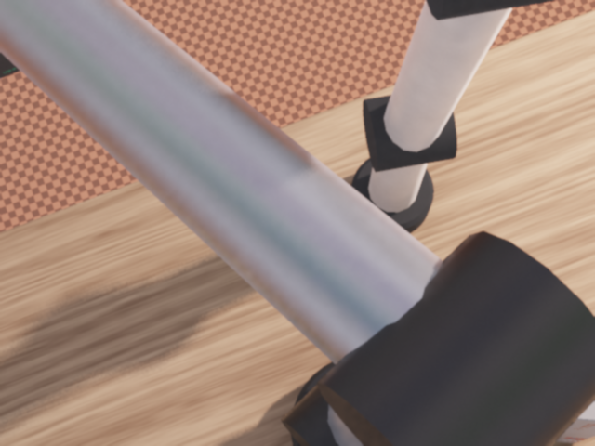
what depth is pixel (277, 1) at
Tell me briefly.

The camera's distance to pixel (277, 1) comes out to 215.6 centimetres.

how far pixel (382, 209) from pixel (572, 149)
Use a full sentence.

The vector from pixel (382, 209) to pixel (572, 149) has a length of 19.9 centimetres.

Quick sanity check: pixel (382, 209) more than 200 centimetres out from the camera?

no

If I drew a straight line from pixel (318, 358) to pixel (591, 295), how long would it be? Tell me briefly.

distance from pixel (318, 358) to pixel (591, 295) is roughly 25.5 centimetres

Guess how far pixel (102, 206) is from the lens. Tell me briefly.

Pixel (102, 206) lies at roughly 105.7 centimetres from the camera.

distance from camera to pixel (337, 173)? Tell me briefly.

The camera is separated from pixel (337, 173) by 106.6 centimetres.

